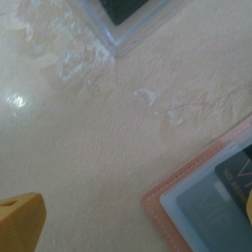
the greyer card @ (x=213, y=209) offset left or right	Right by 0.04 m.
